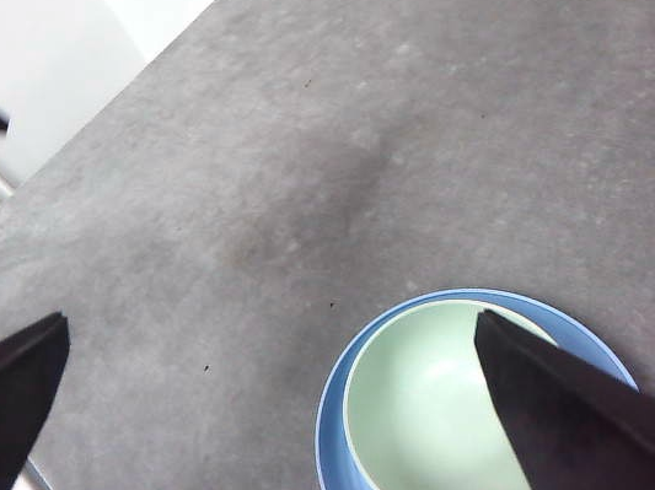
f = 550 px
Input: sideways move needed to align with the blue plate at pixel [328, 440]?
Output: right: 3.8cm
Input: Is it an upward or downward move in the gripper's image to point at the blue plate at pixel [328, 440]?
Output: down
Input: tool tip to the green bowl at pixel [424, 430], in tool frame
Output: right: 10.2cm, down: 21.1cm, forward: 18.8cm
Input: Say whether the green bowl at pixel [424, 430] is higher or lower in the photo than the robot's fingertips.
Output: lower
